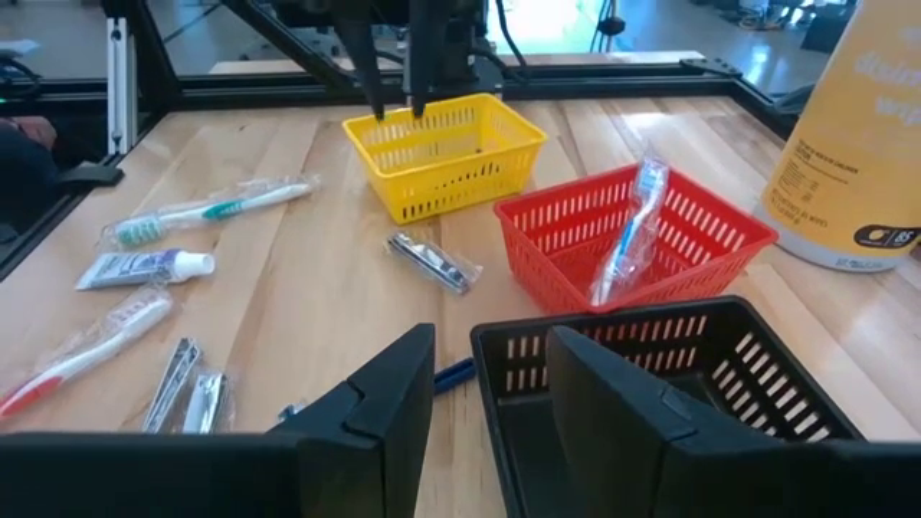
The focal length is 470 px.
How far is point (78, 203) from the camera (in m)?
0.428
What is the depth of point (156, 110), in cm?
56.7
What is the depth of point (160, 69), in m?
0.550
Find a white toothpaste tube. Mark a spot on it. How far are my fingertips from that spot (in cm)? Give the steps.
Where the fingertips would meet: at (501, 341), depth ≈ 10.9 cm
White toothpaste tube: at (174, 265), depth ≈ 33.8 cm
Forward = object depth - fingertip depth = 33.8 - 10.9 = 22.9 cm
Right of the fingertips ≈ -21.5 cm
Down from the fingertips ≈ -1.6 cm
Distance = √(forward² + right² + down²) = √(22.9² + (-21.5)² + (-1.6)²) = 31.5 cm
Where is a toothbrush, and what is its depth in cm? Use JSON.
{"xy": [141, 230], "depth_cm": 38.0}
